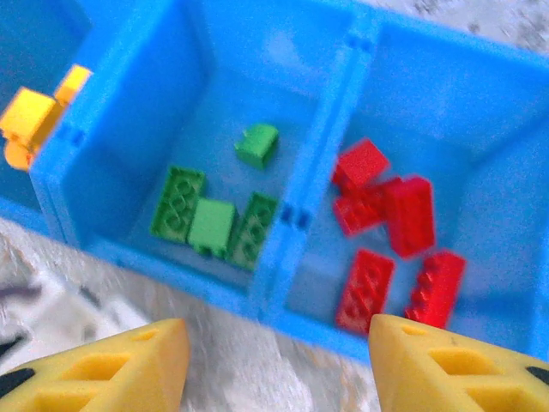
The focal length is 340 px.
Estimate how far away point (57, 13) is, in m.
0.33
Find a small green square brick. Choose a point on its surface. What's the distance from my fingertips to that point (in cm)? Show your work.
Where the fingertips would meet: pixel (279, 333), depth ≈ 9.3 cm
Small green square brick: pixel (214, 219), depth ≈ 27.5 cm
Forward = object depth - fingertip depth = 27.5 - 9.3 = 18.2 cm
Right of the fingertips ≈ -5.1 cm
Down from the fingertips ≈ -2.5 cm
Straight-line distance = sqrt(forward^2 + right^2 + down^2) = sqrt(18.2^2 + (-5.1)^2 + (-2.5)^2) = 19.1 cm
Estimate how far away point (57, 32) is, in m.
0.34
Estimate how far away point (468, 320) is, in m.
0.24
